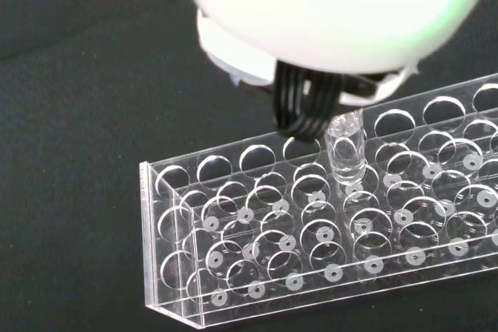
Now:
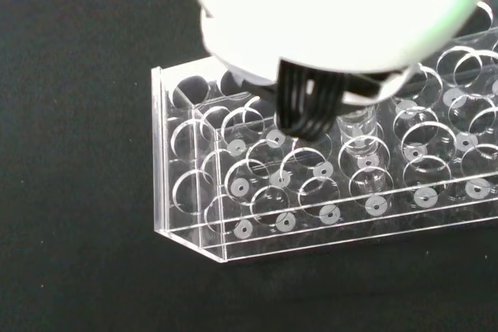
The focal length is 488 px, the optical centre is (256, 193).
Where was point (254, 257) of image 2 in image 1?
[229, 323]
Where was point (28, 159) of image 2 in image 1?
[17, 226]
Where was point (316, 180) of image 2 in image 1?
[282, 253]
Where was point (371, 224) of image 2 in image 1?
[330, 290]
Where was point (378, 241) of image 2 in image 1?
[337, 306]
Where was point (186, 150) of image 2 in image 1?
[169, 232]
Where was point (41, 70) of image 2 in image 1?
[30, 143]
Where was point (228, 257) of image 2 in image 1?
[206, 324]
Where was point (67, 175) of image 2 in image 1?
[55, 242]
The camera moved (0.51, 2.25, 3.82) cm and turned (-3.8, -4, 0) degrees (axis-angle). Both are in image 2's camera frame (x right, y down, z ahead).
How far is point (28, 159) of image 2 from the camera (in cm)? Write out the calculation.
Same point in image 1: (17, 226)
Lens distortion: small
Without the rotation = (17, 226) rotated by (3.8, 4, 0) degrees = (58, 193)
Shift in y = 193 - 159 = 34 px
Pixels from centre = 193 - 193 = 0 px
Depth = (focal length * move down - pixels from centre * move ahead) / shift = (488 * 2.25 - 0 * 3.82) / 34 = (1098 - 0) / 34 = 1098 / 34 = 32.3 cm
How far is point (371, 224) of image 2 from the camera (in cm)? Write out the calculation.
Same point in image 1: (330, 290)
Lens distortion: small
Without the rotation = (330, 290) rotated by (3.8, 4, 0) degrees = (364, 258)
Shift in y = 258 - 224 = 34 px
Pixels from centre = 258 - 193 = 65 px
Depth = (focal length * move down - pixels from centre * move ahead) / shift = (488 * 2.25 - 65 * 3.82) / 34 = (1098 - 248.3) / 34 = 849.7 / 34 = 25.0 cm
